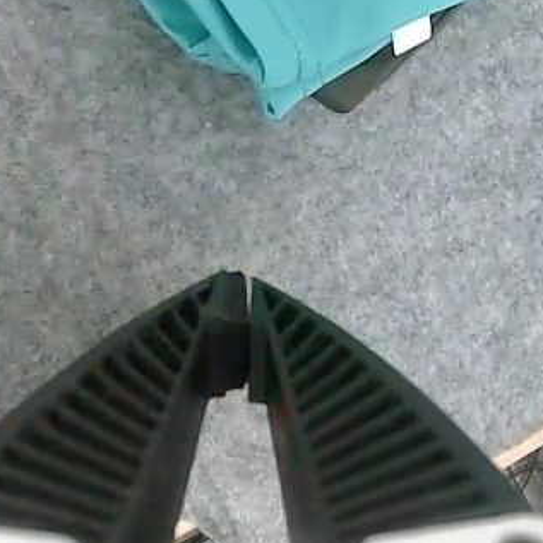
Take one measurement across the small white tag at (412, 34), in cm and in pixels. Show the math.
Physical size: about 1.3 cm
Edges: (393, 44), (430, 25)
Size in pixels = sqrt((430 - 393)^2 + (44 - 25)^2) = 42 px
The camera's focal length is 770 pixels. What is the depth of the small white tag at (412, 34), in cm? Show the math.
Depth = focal length * physical size / size in pixels = 770 * 1.3 / 42 = 23.8 cm
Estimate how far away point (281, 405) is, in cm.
10.5
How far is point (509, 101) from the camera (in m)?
0.285
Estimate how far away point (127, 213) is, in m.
0.255
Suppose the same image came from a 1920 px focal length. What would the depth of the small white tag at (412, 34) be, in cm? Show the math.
Depth = focal length * physical size / size in pixels = 1920 * 1.3 / 42 = 59.4 cm
